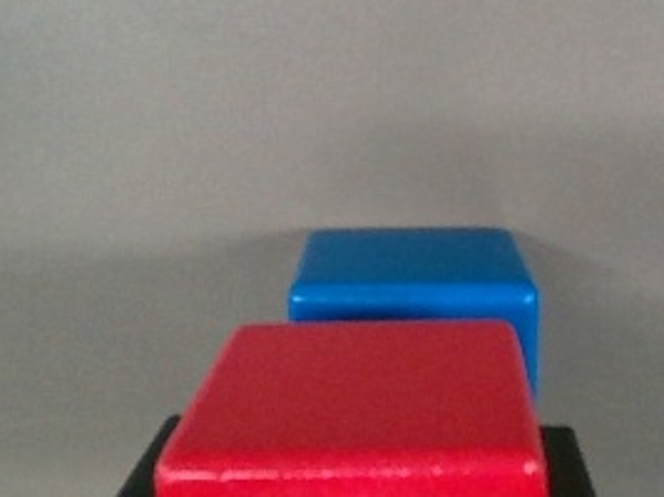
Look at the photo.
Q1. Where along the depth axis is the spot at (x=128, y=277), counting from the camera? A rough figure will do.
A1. ~25 centimetres

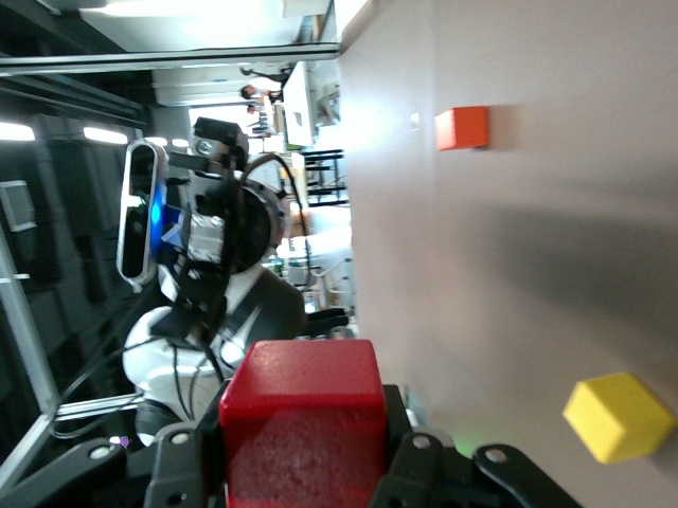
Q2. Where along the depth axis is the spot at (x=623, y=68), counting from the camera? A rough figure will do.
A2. ~33 centimetres

